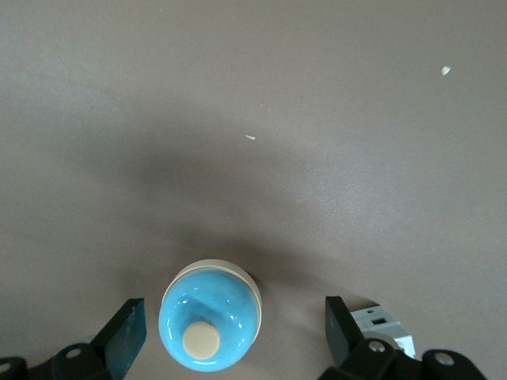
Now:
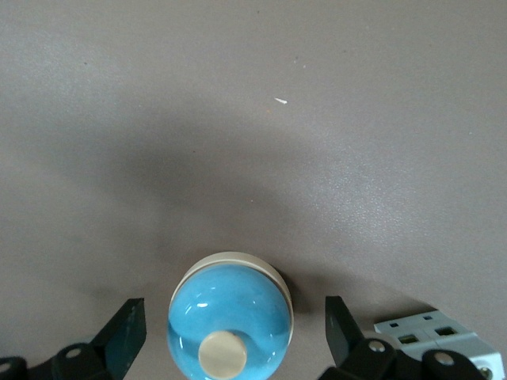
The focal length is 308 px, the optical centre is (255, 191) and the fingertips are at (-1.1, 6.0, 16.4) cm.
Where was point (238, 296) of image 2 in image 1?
[215, 295]
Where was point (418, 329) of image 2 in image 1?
[359, 320]
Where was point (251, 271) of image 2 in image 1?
[227, 275]
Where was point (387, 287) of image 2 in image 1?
[339, 286]
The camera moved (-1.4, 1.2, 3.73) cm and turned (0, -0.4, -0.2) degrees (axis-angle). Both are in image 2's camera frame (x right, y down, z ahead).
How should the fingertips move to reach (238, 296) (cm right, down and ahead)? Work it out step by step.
Same point in image 1: (215, 295)
Lens distortion: small
Corrected for the turn = (215, 295) rotated by (0, 0.4, 0.2) degrees = (217, 295)
Shift in x = 217 − 238 = -21 px
Pixels from centre = 217 − 255 = -38 px
Depth = (focal length × move right − pixels from centre × move ahead) / shift = (308 × (-1.4) − (-38) × 3.73) / (-21) = (-431.2 − (-141.74)) / (-21) = -289.46 / (-21) = 13.8 cm
Right of the camera = (x − centre x) × depth / focal length = (238 − 255) × 13.8 / 308 = -0.8 cm
Down from the camera = (y − centre y) × depth / focal length = (296 − 191) × 13.8 / 308 = 4.7 cm
From the fingertips = (right, down, depth) − fingertips = (-0.8, 4.7, 13.8) − (-1.1, 6.0, 16.4) = (0.3, -1.3, -2.6) cm
Between the fingers? maybe
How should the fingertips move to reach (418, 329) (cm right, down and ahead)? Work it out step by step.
Same point in image 1: (359, 320)
Lens distortion: small
Corrected for the turn = (359, 320) rotated by (0, 0.4, 0.2) degrees = (361, 321)
Shift in x = 361 − 418 = -57 px
Pixels from centre = 361 − 255 = 106 px
Depth = (focal length × move right − pixels from centre × move ahead) / shift = (308 × (-1.4) − 106 × 3.73) / (-57) = (-431.2 − 395.38) / (-57) = -826.58 / (-57) = 14.5 cm
Right of the camera ≈ 7.8 cm
Down from the camera ≈ 6.6 cm
From the fingertips = (right, down, depth) − fingertips = (7.8, 6.6, 14.5) − (-1.1, 6.0, 16.4) = (8.9, 0.6, -1.9) cm
Between the fingers? no
